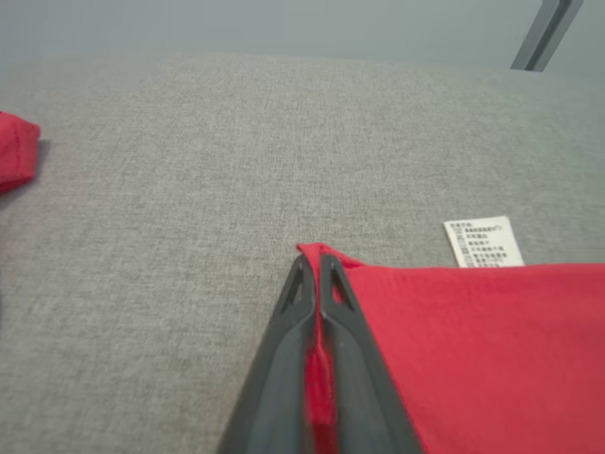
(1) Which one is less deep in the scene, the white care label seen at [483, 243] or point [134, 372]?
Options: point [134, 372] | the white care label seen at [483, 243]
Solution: point [134, 372]
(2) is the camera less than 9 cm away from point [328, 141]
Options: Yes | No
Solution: No
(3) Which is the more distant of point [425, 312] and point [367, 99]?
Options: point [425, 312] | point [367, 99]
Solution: point [367, 99]
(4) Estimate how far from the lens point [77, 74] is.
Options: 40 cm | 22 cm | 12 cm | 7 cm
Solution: 22 cm
